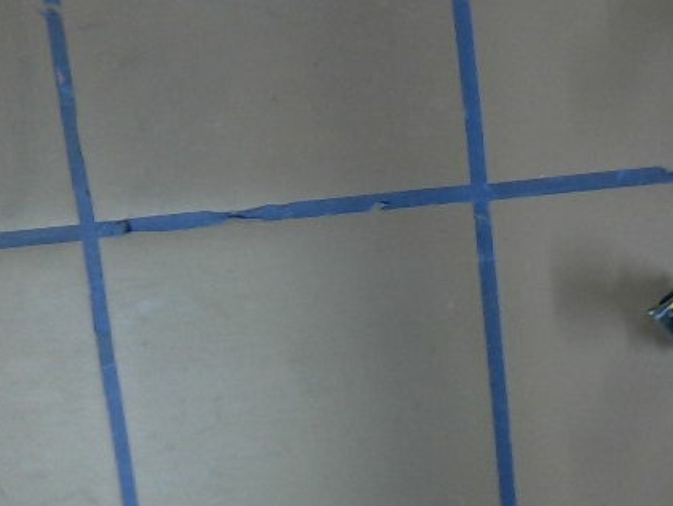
From the viewpoint of this photo, point column 579, row 476 is 44 cm away.
Measured point to point, point column 27, row 7 and point column 99, row 457 are 28 cm apart.
Point column 316, row 56 sits 44 cm from the camera.
The distance between the lens and point column 34, row 468 is 49 cm.
